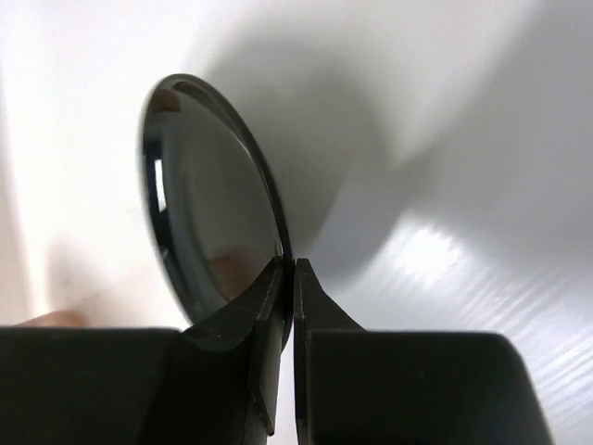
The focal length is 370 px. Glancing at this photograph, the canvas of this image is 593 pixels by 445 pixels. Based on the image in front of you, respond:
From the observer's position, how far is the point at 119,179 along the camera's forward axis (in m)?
0.322

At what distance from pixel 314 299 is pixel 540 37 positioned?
11.5 centimetres

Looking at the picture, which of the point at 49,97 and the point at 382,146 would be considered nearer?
the point at 382,146

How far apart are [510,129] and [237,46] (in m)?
0.145

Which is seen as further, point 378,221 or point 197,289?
point 197,289

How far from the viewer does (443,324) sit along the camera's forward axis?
17.4 centimetres

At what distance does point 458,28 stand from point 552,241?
88 mm

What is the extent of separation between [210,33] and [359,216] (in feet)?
0.445

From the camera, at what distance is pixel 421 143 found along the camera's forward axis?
155 mm

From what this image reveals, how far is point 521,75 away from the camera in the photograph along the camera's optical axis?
12.7cm

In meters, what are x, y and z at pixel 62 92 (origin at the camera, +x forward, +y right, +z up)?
(0.337, -0.227, 0.120)

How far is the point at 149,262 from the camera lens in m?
0.335

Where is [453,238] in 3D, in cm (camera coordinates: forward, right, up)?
(15.8, 6.5, -0.8)

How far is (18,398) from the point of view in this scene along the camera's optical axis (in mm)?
30

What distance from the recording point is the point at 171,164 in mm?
191

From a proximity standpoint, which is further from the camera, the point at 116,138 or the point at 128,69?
the point at 116,138

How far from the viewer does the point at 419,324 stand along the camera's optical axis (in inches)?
7.14

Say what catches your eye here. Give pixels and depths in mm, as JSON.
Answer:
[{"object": "glossy black plate", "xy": [208, 222], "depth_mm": 192}]
